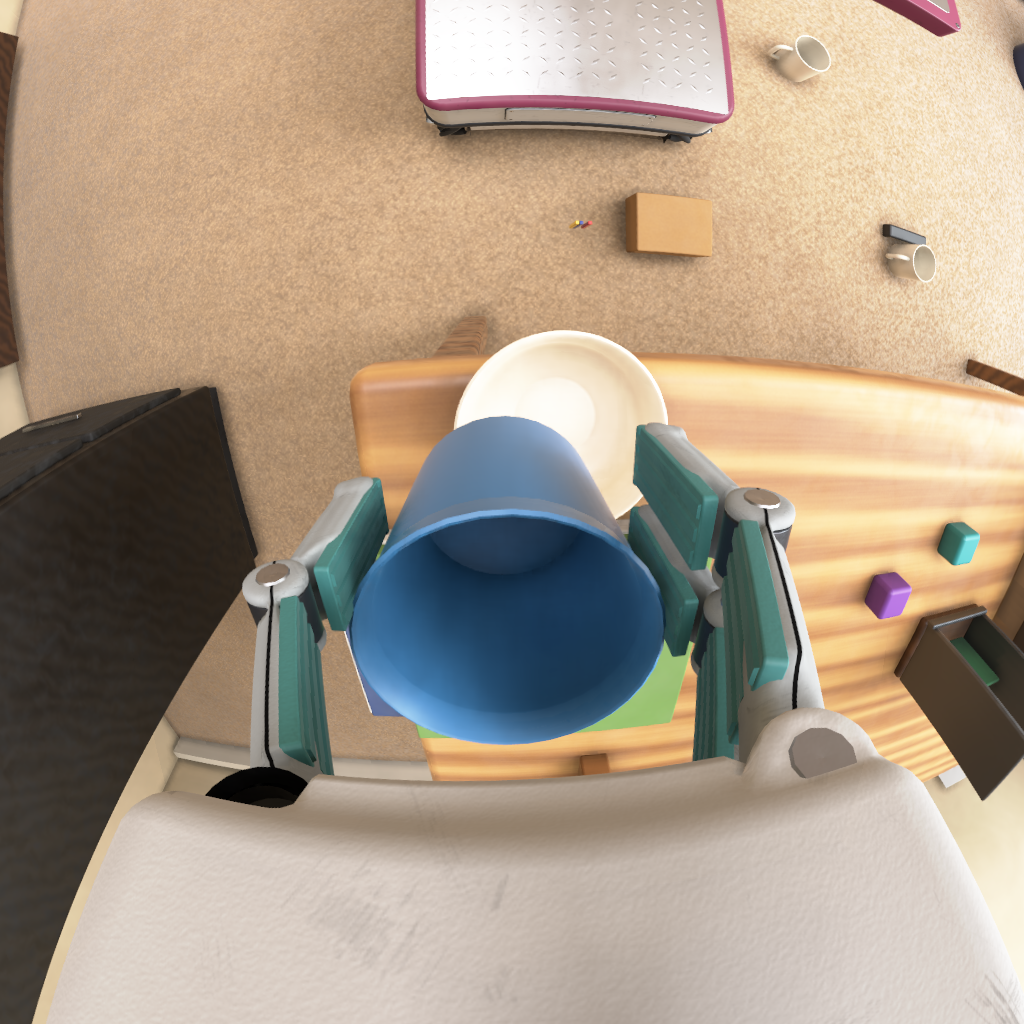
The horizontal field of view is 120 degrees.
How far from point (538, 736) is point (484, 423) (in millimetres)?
105

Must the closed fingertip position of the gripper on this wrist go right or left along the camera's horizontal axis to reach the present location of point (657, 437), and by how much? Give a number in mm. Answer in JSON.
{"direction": "right", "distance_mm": 39}

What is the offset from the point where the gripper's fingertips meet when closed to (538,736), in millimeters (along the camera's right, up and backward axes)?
(9, -64, -5)

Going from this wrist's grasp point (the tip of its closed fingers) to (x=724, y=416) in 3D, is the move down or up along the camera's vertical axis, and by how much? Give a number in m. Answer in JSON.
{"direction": "up", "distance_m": 0.067}

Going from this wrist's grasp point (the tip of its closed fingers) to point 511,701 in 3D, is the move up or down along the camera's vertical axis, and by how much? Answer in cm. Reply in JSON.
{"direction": "down", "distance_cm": 5.7}

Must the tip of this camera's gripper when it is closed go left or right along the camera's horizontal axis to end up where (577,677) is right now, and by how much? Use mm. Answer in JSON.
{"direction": "right", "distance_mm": 21}

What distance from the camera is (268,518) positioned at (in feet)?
3.81

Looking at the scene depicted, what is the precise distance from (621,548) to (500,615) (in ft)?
0.29

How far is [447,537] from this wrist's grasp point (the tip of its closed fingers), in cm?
7.1

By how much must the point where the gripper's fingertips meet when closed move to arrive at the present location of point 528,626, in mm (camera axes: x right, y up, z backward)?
(7, -39, -45)

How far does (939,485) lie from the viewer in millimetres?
330

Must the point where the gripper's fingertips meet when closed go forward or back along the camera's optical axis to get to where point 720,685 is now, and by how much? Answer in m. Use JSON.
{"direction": "back", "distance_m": 0.050}

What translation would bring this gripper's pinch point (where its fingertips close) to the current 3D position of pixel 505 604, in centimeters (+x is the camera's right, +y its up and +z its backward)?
(-0.2, -3.3, -5.8)

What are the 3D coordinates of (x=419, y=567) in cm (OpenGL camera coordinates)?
(-3.4, -2.0, -17.5)

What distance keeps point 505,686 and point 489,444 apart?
0.08m

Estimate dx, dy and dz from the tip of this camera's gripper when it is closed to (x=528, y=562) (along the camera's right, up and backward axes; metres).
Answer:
(0.008, -0.018, -0.072)

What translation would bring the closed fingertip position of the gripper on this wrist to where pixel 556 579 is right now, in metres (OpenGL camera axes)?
(0.018, -0.024, -0.061)

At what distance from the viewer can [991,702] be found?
28.3cm

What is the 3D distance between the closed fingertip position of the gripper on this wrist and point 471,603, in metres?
0.07

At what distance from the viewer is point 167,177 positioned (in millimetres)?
744
